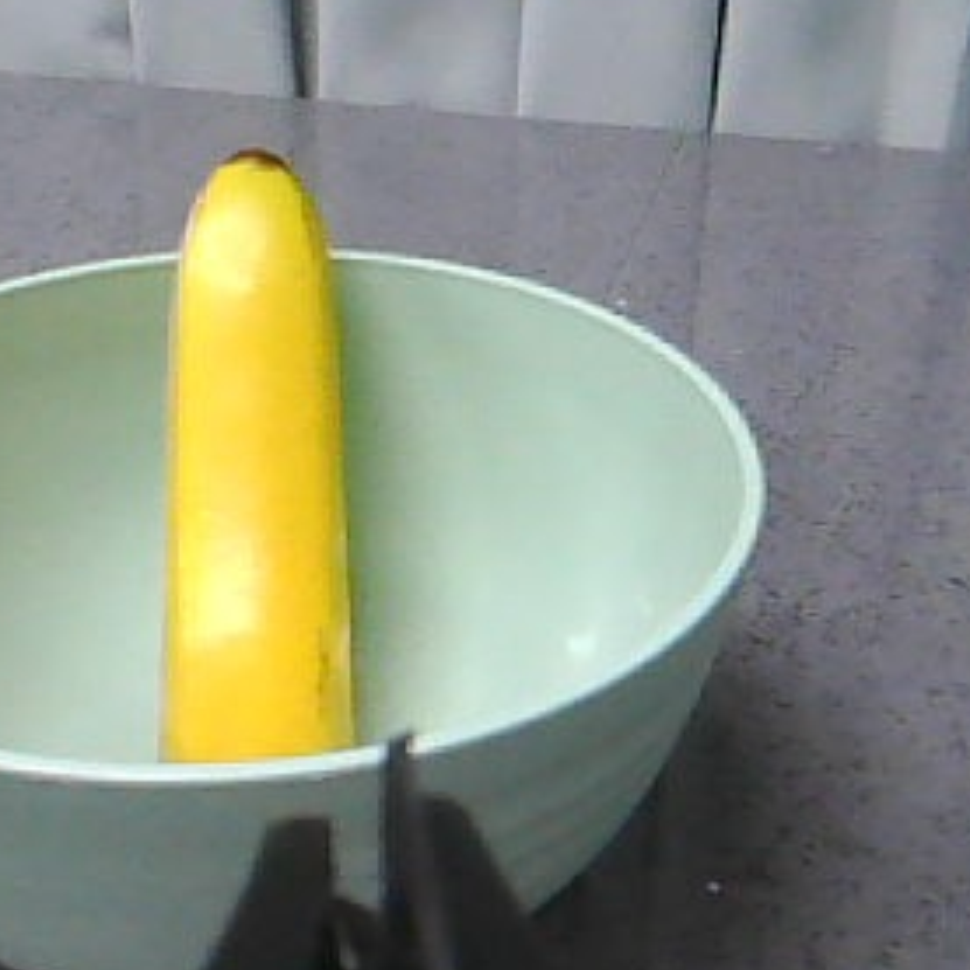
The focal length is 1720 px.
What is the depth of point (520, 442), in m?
0.403
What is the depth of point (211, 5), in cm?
83.0
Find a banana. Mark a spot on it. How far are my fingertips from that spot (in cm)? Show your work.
Where the fingertips would meet: at (383, 944), depth ≈ 11.7 cm
Banana: at (253, 477), depth ≈ 36.4 cm
Forward = object depth − fingertip depth = 36.4 − 11.7 = 24.7 cm
Right of the fingertips ≈ -2.1 cm
Down from the fingertips ≈ -3.0 cm
Distance = √(forward² + right² + down²) = √(24.7² + (-2.1)² + (-3.0)²) = 25.0 cm
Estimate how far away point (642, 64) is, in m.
0.785
